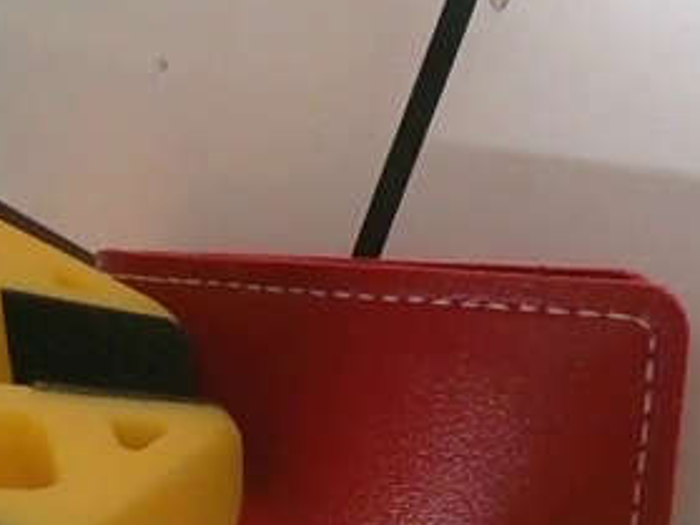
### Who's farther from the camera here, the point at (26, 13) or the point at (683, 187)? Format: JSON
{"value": "point at (26, 13)"}

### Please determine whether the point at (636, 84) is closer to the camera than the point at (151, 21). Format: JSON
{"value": true}

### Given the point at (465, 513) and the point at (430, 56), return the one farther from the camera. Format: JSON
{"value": "point at (430, 56)"}

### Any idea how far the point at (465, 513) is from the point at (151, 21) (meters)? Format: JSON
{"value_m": 0.085}

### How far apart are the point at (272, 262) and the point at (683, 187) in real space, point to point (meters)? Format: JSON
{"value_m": 0.046}

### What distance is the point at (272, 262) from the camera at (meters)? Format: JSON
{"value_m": 0.111}

